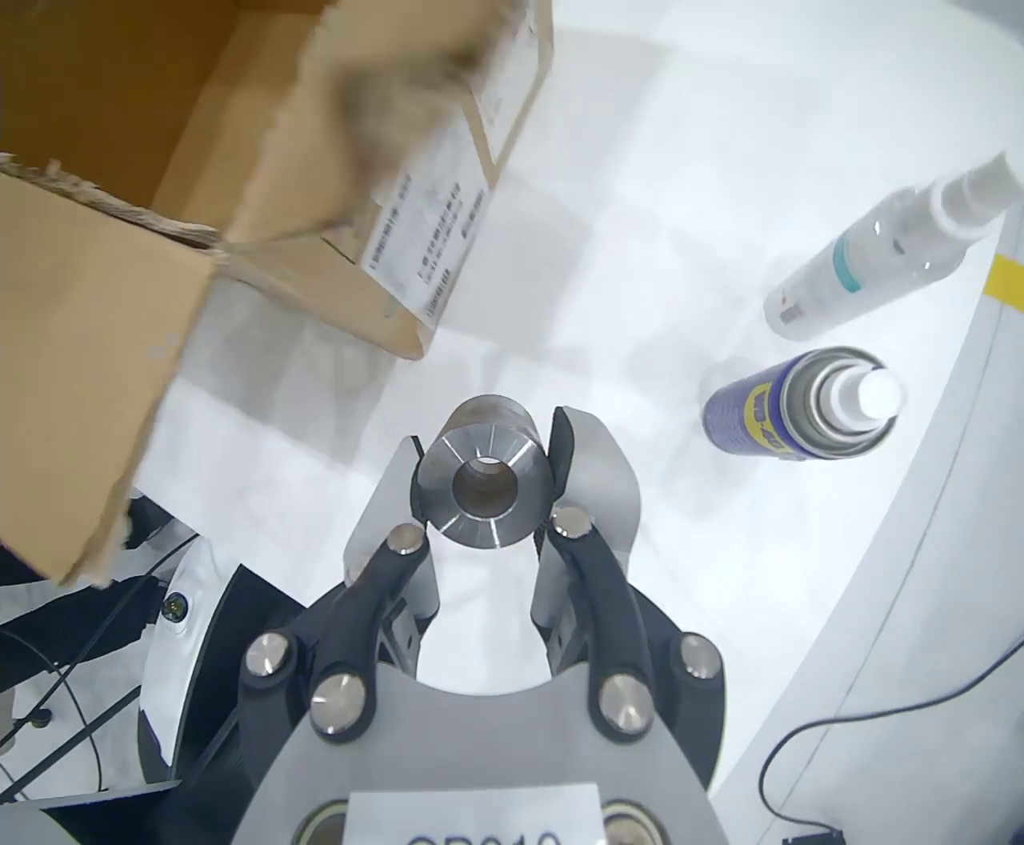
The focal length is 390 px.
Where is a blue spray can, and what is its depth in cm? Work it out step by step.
Location: (792, 408)
Edges: (795, 357), (809, 459)
Span in the image = sqrt((809 - 795)^2 + (459 - 357)^2) = 103 px
Real span: about 4.0 cm
Depth = focal length * real span / span in the image = 390 * 4.0 / 103 = 15.1 cm
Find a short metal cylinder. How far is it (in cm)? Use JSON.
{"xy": [484, 444], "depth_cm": 10.5}
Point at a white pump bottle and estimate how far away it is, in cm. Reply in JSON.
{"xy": [872, 257], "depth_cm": 13.9}
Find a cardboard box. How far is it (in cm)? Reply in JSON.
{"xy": [97, 320], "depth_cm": 12.1}
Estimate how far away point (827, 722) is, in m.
0.692
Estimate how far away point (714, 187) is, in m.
0.228
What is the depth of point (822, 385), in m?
0.131
